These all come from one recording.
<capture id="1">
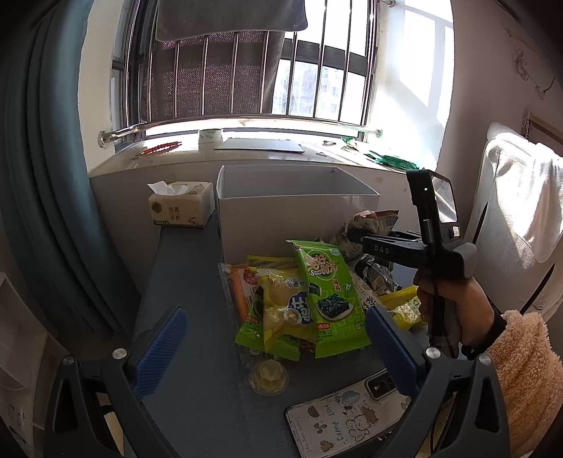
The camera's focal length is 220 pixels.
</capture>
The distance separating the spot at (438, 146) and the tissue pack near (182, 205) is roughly 873 mm.
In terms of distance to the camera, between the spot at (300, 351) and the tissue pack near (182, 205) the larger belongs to the tissue pack near (182, 205).
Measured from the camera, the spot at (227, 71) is 686 mm away.
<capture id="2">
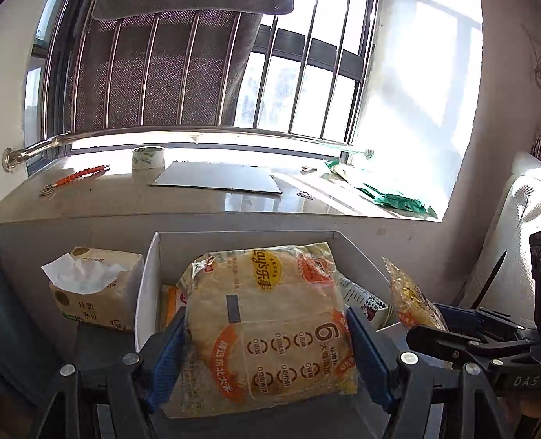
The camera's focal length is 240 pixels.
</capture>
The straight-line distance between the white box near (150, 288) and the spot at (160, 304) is 62 mm.
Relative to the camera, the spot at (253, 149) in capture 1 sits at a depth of 618 mm.
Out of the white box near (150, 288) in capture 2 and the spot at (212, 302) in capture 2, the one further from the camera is the white box near (150, 288) in capture 2.
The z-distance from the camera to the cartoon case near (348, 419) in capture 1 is 170 mm.
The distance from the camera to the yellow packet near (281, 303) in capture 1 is 231 mm.
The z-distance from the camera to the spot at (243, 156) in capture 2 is 822 mm.
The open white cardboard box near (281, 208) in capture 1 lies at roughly 317 mm from the camera.
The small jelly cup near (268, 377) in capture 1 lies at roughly 200 mm from the camera.
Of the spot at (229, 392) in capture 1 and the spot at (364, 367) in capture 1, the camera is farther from the spot at (364, 367) in capture 1.
